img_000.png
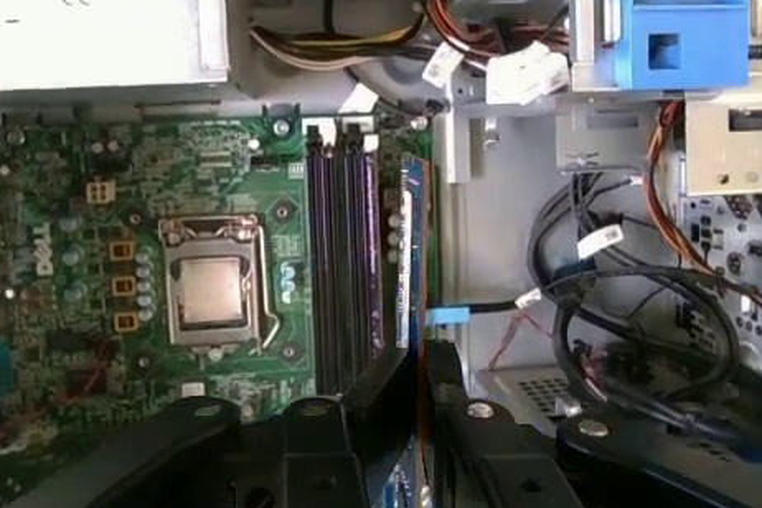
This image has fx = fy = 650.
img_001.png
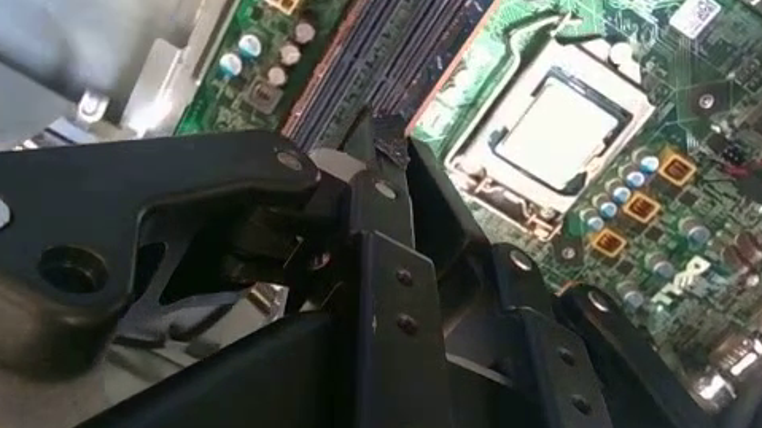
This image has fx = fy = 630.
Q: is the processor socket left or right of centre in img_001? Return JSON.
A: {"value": "right"}
